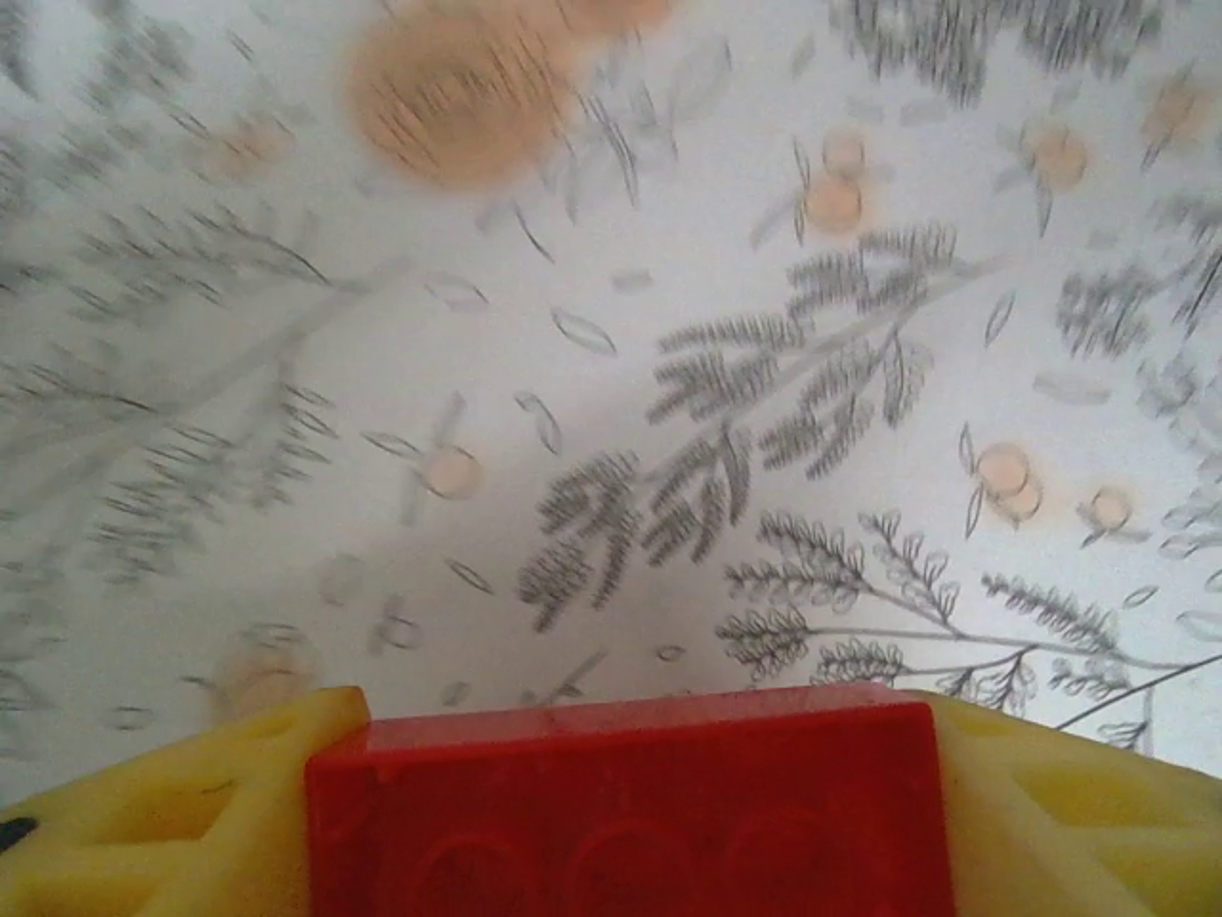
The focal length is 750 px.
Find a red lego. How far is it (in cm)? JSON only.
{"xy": [757, 803], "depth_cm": 7.6}
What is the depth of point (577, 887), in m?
0.07
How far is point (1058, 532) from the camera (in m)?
0.13
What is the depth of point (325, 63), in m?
0.15
